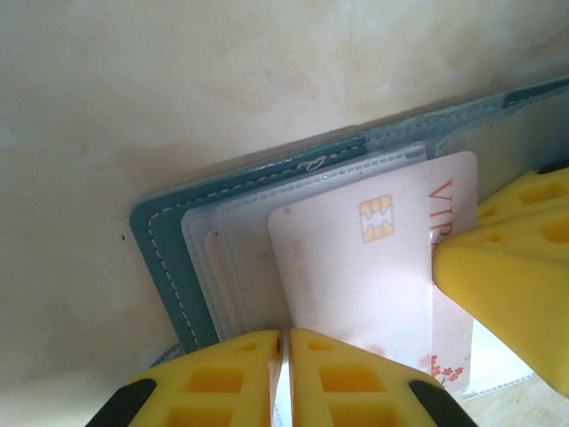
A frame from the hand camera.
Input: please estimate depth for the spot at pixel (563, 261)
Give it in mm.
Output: 67 mm
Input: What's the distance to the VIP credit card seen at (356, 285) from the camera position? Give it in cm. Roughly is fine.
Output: 9 cm
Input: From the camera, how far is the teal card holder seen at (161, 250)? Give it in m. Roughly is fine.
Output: 0.08 m
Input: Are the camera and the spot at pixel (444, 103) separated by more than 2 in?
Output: yes
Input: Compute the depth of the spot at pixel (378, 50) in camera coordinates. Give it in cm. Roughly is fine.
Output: 8 cm
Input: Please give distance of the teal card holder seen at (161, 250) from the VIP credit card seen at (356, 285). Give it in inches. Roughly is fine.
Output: 2 in
